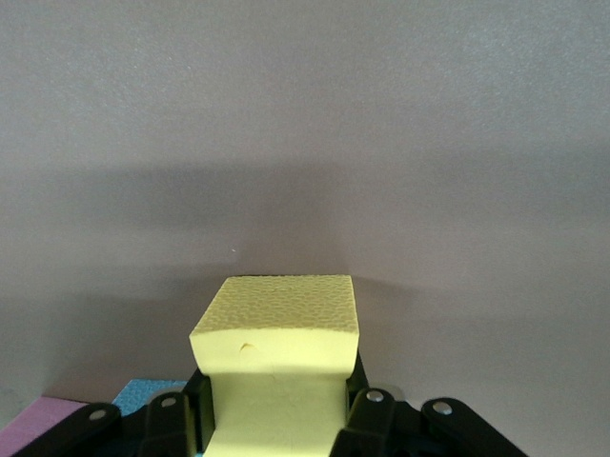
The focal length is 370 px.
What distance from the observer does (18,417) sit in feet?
0.685

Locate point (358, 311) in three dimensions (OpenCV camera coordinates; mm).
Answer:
(25, 40, 181)

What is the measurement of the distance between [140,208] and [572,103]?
0.642ft

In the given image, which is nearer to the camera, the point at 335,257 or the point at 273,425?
the point at 273,425

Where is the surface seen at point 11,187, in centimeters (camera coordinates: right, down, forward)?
(-15.1, -2.2, 18.6)

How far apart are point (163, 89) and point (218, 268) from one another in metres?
0.087

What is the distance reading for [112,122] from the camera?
170 mm

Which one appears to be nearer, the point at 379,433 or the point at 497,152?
the point at 379,433

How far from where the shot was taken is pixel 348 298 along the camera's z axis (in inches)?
5.95

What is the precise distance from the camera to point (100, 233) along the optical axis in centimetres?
18.7

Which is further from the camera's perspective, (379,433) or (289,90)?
(289,90)

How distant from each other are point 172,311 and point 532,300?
0.179 meters

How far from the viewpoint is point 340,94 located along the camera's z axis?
15.4 cm

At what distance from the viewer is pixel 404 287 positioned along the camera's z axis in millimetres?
176

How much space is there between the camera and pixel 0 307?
20.8 cm

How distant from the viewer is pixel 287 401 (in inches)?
5.03

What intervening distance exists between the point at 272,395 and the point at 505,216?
12.3 centimetres

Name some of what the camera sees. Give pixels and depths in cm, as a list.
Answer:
- yellow block (276, 357): 12.6 cm
